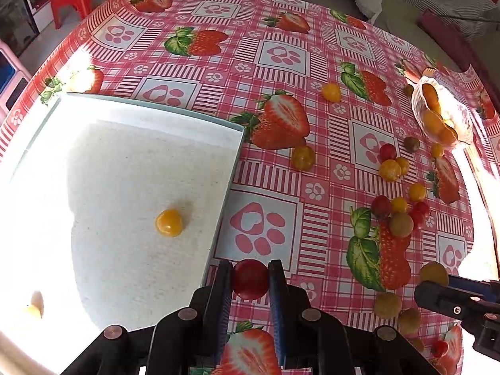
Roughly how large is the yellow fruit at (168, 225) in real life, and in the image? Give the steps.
Actual span ≈ 2.0 cm
Opposite edges: (166, 210), (170, 236)
Apparent span = √((170 − 166)² + (236 − 210)²) = 26 px
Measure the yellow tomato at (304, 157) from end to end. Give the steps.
Actual span ≈ 2.3 cm
Opposite edges: (291, 160), (315, 156)
Apparent span = √((315 − 291)² + (160 − 156)²) = 24 px
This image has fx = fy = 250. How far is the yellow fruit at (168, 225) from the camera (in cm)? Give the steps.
Depth = focal length × actual span ÷ apparent span = 250 × 2.0 ÷ 26 = 19.2 cm
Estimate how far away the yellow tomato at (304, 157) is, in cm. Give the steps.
Depth = focal length × actual span ÷ apparent span = 250 × 2.3 ÷ 24 = 24.0 cm
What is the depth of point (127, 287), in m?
0.170
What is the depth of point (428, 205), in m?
0.229
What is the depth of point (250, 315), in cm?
18.1
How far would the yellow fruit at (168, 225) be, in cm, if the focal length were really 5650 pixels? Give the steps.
Depth = focal length × actual span ÷ apparent span = 5650 × 2.0 ÷ 26 = 434.6 cm
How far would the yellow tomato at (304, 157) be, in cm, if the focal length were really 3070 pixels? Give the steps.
Depth = focal length × actual span ÷ apparent span = 3070 × 2.3 ÷ 24 = 294.2 cm
